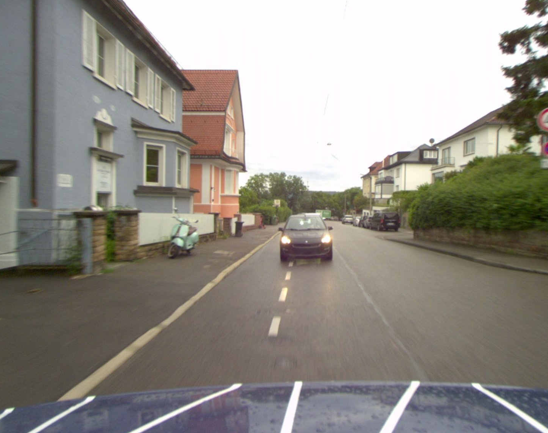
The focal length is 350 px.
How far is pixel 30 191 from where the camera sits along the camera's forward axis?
8936 mm

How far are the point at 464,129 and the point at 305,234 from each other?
3959 cm

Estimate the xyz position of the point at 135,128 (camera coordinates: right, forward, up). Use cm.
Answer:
(-492, 1284, 319)

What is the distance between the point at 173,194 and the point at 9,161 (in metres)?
5.77

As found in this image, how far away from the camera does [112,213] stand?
35.1 ft

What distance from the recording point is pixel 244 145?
31901mm

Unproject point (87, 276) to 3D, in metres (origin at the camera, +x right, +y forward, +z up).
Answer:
(-3.75, 7.38, -1.21)

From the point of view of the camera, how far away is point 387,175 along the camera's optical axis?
7138 centimetres

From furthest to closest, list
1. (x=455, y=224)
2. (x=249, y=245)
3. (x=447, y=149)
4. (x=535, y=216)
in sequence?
(x=447, y=149), (x=249, y=245), (x=455, y=224), (x=535, y=216)

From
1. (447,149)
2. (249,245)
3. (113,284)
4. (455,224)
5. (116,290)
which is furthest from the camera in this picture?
(447,149)

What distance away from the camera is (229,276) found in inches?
354

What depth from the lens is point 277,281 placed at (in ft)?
27.0

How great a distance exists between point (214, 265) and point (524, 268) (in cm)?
830

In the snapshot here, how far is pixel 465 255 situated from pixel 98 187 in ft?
38.6

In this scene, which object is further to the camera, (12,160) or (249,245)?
(249,245)

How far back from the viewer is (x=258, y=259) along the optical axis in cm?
1248

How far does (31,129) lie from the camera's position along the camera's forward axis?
8889 mm

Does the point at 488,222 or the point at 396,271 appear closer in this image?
the point at 396,271

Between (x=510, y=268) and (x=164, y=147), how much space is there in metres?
12.3

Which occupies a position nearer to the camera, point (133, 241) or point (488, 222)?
point (133, 241)

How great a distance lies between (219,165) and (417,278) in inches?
771

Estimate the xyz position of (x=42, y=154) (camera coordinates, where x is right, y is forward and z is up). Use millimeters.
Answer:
(-5688, 9009, 1544)

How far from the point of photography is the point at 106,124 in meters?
11.2
